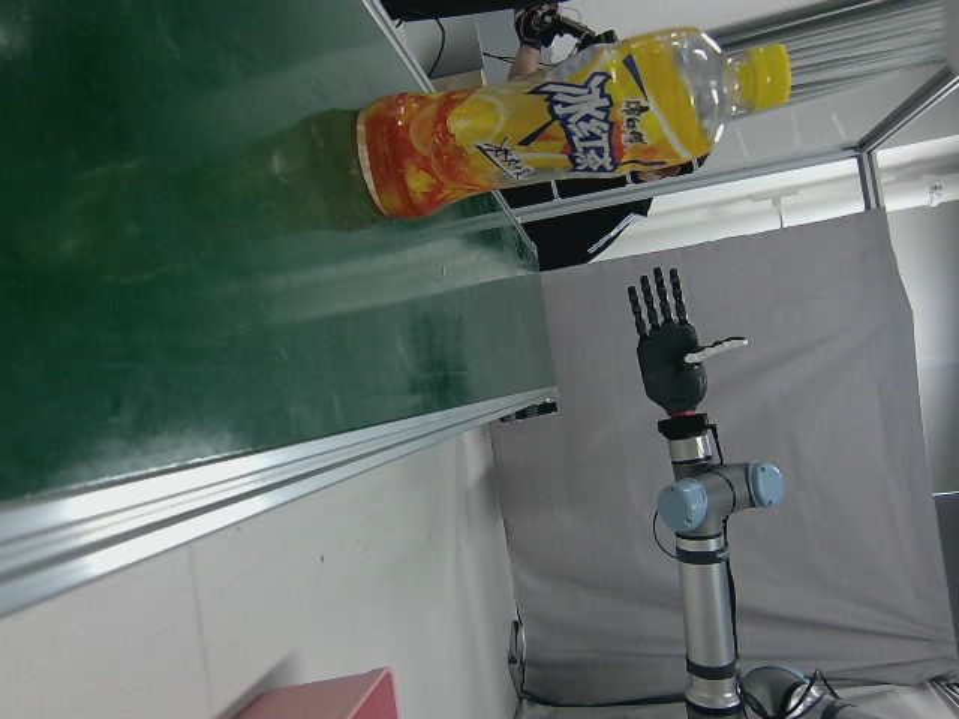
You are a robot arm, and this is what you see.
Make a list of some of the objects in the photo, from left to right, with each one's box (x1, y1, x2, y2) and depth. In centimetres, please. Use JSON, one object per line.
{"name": "yellow iced tea bottle", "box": [357, 28, 791, 217], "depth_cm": 32.5}
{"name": "gray curtain", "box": [493, 211, 959, 706], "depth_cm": 148.3}

